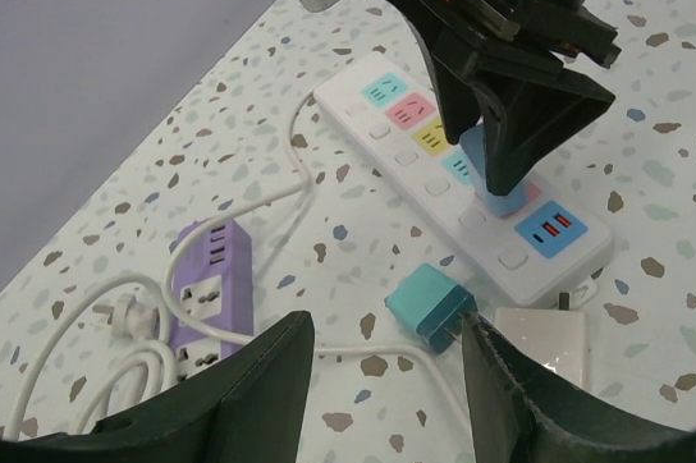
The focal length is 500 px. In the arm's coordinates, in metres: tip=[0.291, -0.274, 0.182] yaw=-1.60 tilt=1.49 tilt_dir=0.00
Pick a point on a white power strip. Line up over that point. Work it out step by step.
White power strip: pixel (537, 252)
Spot straight below the gripper: (481, 458)
Offset right in the picture ≈ 0.050 m
Offset up in the picture ≈ 0.111 m
Picture right, in the arm's axes = (cos(yaw), sin(yaw)) = (cos(-1.60), sin(-1.60)) = (-0.029, -1.000)
Picture up, in the arm's axes = (-sin(yaw), cos(yaw)) = (1.000, -0.029)
Move = offset right × picture right + offset up × picture up = 0.050 × (-0.029, -1.000) + 0.111 × (1.000, -0.029) = (0.110, -0.053) m
New position = tip + move = (0.291, -0.274) + (0.110, -0.053) = (0.401, -0.327) m
Distance to move = √(0.110² + (-0.053)²) = 0.122 m
Lined up already (within 0.02 m)? 0.122 ≥ 0.02, so no
